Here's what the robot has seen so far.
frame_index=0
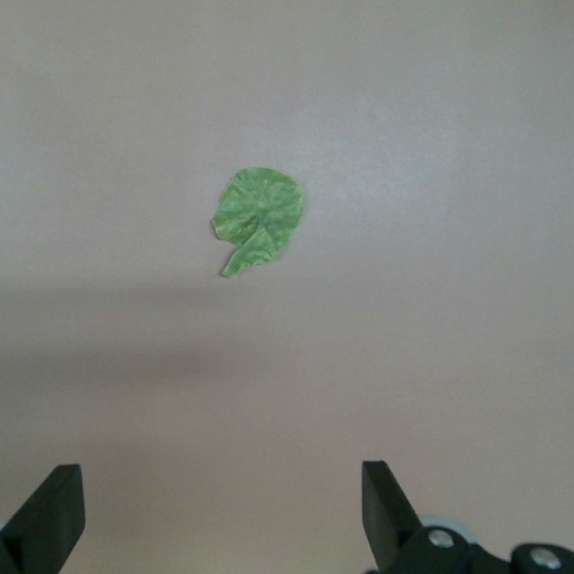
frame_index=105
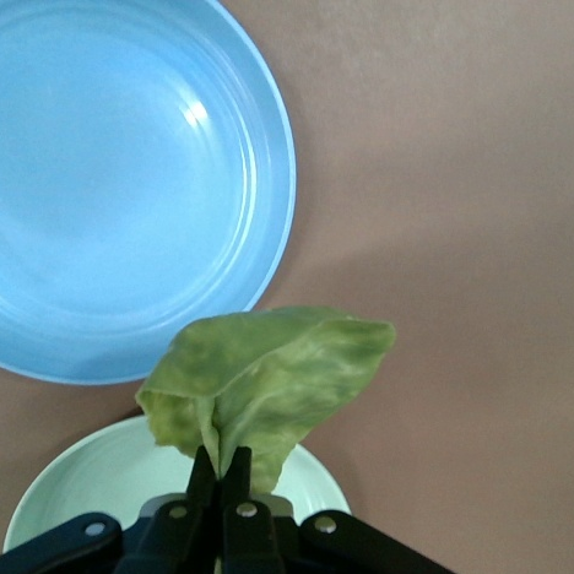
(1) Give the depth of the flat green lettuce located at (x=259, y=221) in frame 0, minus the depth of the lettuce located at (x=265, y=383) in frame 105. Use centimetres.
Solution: 44.9
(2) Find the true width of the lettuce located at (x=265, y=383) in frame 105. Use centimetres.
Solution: 6.8
